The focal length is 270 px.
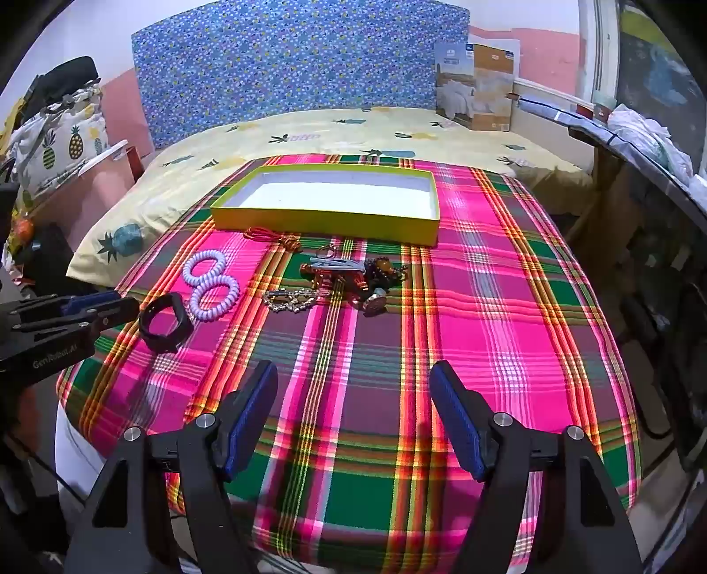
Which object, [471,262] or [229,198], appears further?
[229,198]

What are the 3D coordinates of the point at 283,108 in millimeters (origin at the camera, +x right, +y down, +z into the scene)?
(-378, -1039, 1207)

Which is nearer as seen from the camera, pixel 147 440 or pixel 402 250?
pixel 147 440

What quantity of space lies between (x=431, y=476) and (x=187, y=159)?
1.231 metres

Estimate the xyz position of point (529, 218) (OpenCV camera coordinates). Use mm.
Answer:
(272, -120, 340)

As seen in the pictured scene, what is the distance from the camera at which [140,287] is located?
250 mm

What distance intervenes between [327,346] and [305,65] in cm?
154.9

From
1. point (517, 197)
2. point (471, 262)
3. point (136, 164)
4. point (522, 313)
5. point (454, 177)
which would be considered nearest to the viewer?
point (522, 313)

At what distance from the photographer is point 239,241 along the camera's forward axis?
0.300 metres

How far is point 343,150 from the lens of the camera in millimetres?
766

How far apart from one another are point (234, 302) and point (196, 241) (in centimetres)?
14.2

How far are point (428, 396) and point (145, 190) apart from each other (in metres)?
0.964

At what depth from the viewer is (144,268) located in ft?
0.900

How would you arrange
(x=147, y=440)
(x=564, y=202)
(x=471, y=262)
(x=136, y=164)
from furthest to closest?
1. (x=136, y=164)
2. (x=564, y=202)
3. (x=471, y=262)
4. (x=147, y=440)

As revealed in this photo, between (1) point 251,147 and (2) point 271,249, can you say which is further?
(1) point 251,147

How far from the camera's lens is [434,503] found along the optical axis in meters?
0.120

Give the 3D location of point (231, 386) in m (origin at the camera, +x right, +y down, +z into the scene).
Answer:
(-0.087, 0.065, 0.175)

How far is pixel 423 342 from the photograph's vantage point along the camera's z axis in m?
0.203

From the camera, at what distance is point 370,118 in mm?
1167

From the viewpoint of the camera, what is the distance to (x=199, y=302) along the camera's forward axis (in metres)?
0.235

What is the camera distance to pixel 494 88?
97.1 centimetres

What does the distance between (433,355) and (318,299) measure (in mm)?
107

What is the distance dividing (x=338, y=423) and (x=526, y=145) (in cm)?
149.0
